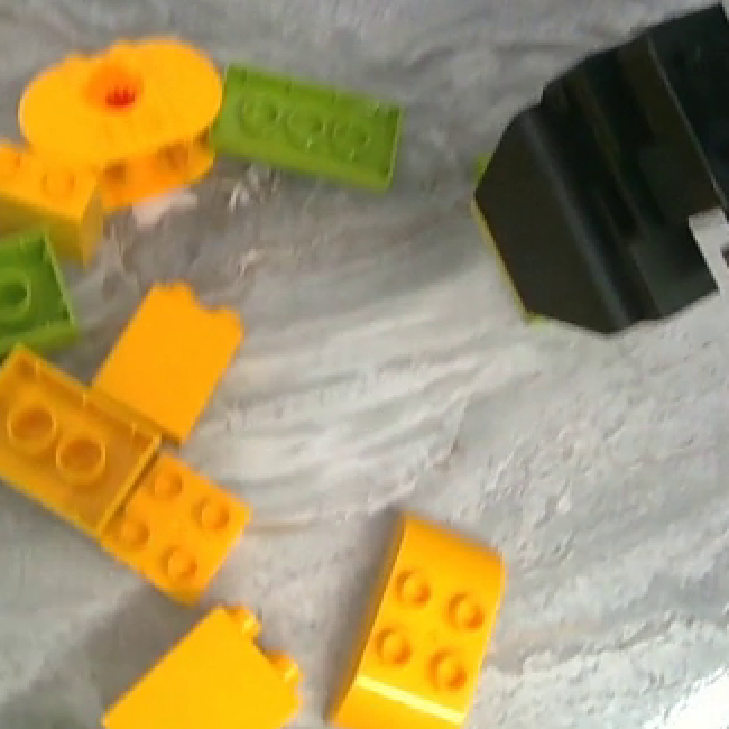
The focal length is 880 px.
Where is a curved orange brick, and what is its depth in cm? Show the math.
Pixel: (420, 638)
Edge pixels: (359, 616), (482, 664)
Apparent size = sqrt((482 - 359)^2 + (664 - 616)^2) = 132 px
True size ≈ 3.6 cm
Distance = focal length * true size / apparent size = 880 * 3.6 / 132 = 24.0 cm
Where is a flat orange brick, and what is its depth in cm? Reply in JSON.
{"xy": [200, 700], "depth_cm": 21.3}
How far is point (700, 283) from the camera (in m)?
0.208
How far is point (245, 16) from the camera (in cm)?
33.1
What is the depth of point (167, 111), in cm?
27.2
